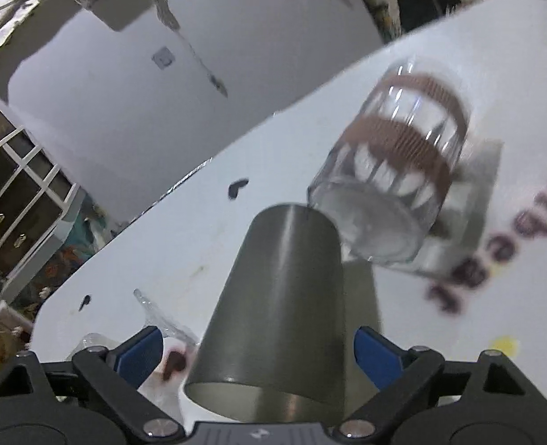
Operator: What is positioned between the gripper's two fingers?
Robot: A grey metal cup
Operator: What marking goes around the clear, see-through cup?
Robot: A brownish band
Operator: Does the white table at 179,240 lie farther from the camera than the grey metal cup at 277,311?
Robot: yes
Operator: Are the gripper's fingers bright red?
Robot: No, the gripper's fingers are dark.
